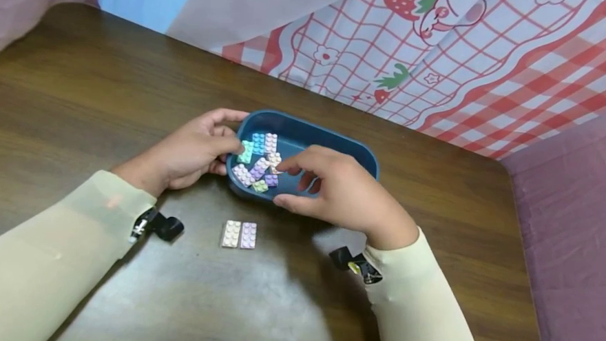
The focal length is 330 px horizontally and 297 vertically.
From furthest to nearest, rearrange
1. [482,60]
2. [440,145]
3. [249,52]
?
[440,145]
[249,52]
[482,60]

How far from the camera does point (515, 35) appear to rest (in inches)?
17.77

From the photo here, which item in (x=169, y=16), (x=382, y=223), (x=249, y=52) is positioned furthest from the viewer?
(x=249, y=52)

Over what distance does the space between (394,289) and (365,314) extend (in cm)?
15.2

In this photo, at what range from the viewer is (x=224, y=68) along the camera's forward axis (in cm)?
63.5

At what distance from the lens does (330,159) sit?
40.9cm

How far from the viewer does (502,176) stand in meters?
0.78

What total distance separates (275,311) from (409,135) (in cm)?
47.3

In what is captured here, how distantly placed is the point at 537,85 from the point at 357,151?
0.34 meters

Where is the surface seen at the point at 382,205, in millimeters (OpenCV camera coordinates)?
(92, 45, 388)

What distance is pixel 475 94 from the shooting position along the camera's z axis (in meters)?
0.58

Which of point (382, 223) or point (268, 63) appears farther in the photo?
point (268, 63)

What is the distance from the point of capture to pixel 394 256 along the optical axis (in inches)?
15.21

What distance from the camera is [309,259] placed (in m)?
0.53

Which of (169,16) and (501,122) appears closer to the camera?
(169,16)

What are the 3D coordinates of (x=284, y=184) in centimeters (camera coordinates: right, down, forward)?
(-2.9, 2.4, 54.5)

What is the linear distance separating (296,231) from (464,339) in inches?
10.72

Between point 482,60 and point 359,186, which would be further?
point 482,60

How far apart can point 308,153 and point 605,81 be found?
1.825 feet

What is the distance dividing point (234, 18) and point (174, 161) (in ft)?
0.91

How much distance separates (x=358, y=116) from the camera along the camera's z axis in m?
0.70

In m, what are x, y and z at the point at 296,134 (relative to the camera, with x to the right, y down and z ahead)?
(-0.011, -0.070, 0.594)

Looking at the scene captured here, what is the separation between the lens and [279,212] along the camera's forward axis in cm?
55.5
